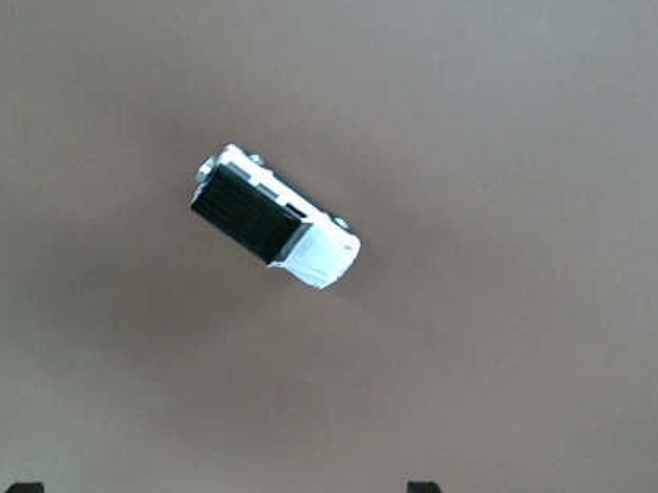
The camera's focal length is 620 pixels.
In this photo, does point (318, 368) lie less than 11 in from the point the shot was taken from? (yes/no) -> no
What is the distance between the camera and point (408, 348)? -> roughly 453 mm
